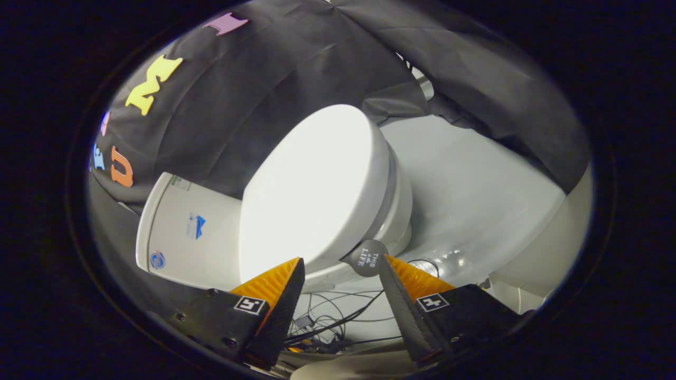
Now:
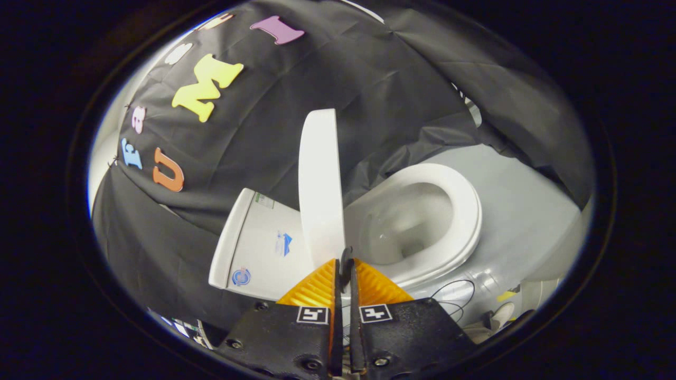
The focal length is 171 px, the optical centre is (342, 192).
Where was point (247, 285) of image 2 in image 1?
[164, 268]
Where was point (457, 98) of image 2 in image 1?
[403, 68]
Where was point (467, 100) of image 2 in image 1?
[413, 69]
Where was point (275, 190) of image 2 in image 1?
[212, 175]
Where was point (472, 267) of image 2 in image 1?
[419, 252]
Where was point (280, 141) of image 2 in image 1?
[212, 124]
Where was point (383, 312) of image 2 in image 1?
on the gripper
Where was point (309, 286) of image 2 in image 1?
on the gripper
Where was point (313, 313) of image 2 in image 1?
on the gripper
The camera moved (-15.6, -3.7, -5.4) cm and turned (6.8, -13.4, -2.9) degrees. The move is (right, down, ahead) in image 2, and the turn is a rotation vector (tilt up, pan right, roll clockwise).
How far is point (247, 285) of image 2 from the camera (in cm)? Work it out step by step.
Match in image 1: (164, 268)
Lens distortion: too large to triangulate
Depth ≈ 27.8 cm
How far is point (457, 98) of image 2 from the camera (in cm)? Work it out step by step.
Match in image 1: (403, 68)
Lens distortion: too large to triangulate
Depth ≈ 61.8 cm
